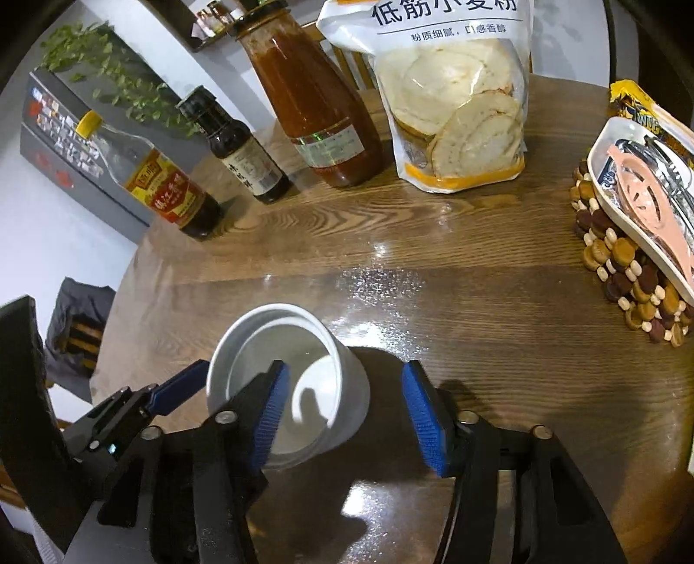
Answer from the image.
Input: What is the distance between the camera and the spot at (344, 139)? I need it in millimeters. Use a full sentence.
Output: The distance from the camera to the spot at (344, 139) is 187 millimeters.
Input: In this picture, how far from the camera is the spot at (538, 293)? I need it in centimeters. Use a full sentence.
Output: Looking through the camera, the spot at (538, 293) is about 14 centimeters away.
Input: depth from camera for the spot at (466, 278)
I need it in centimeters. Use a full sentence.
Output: The z-distance from the camera to the spot at (466, 278) is 16 centimeters.
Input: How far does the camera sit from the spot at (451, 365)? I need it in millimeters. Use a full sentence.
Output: The distance between the lens and the spot at (451, 365) is 146 millimeters.
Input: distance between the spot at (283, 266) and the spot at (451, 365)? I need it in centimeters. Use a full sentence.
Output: In the real scene, the spot at (283, 266) and the spot at (451, 365) are separated by 16 centimeters, point to point.
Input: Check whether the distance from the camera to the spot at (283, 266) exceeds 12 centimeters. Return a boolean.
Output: true
